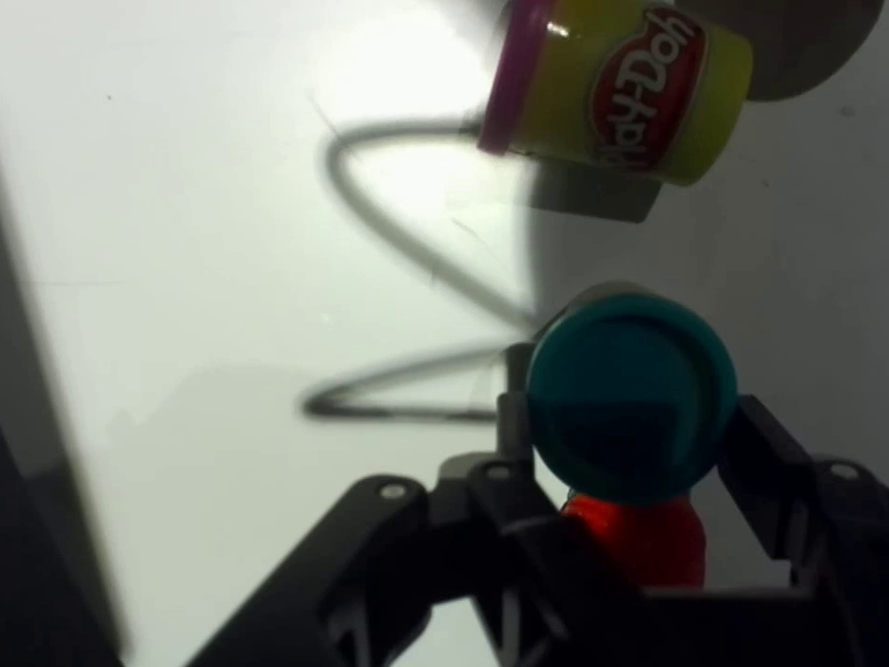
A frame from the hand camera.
* **the teal-lidded pot at (631, 366) - width (cm):** 4.8
